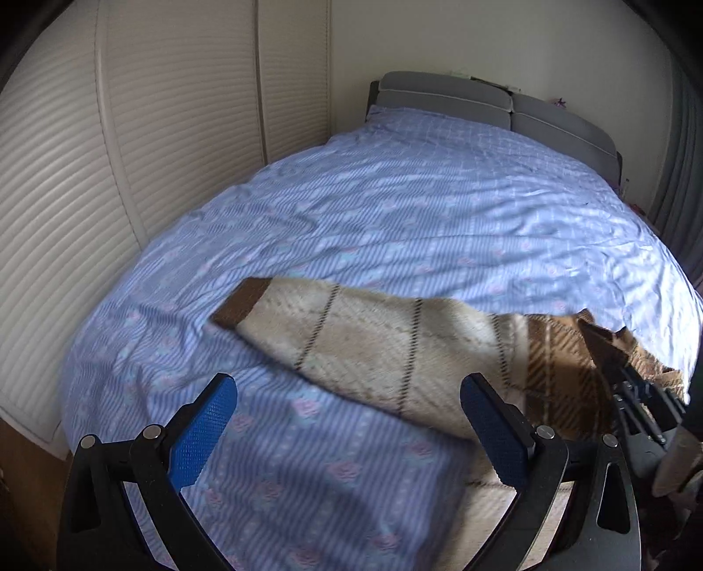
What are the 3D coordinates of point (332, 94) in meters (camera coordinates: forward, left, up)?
(1.744, 0.121, 1.672)

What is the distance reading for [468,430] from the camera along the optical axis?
7.60 inches

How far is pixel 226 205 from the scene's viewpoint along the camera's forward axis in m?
0.510

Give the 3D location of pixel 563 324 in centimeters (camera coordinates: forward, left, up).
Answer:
(25.7, -26.9, -3.2)

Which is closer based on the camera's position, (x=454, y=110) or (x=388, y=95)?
(x=454, y=110)

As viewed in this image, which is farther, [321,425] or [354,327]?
[354,327]

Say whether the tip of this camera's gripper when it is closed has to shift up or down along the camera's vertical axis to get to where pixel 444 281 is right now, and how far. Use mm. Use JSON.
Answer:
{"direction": "up", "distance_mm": 57}

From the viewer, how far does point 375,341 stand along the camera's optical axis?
0.265 m

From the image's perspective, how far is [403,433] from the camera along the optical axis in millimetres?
205

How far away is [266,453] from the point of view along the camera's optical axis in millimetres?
192

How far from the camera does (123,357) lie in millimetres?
253

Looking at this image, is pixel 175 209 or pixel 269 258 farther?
pixel 175 209

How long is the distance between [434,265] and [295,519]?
0.325 meters

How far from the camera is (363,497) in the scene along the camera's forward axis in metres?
0.165

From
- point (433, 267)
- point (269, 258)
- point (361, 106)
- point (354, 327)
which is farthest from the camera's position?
point (361, 106)

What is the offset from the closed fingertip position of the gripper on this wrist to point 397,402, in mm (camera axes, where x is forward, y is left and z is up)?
(87, -43, -54)

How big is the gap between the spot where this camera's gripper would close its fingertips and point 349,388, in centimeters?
10.8

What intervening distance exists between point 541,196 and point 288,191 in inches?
25.65

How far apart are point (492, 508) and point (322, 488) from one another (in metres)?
0.141

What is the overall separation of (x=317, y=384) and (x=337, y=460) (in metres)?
0.074

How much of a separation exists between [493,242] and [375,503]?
389mm

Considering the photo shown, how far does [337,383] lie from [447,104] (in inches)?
70.26

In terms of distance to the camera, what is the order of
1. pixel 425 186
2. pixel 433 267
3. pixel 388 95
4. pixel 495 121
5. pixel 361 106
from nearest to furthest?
pixel 433 267 → pixel 425 186 → pixel 495 121 → pixel 388 95 → pixel 361 106

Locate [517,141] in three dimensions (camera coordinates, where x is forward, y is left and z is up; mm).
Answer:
(1041, -902, 833)

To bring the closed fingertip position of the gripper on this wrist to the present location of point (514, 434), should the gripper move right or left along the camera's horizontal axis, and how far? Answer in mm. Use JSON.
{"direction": "right", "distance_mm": 52}

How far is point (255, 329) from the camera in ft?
0.897

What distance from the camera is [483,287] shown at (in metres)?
0.312
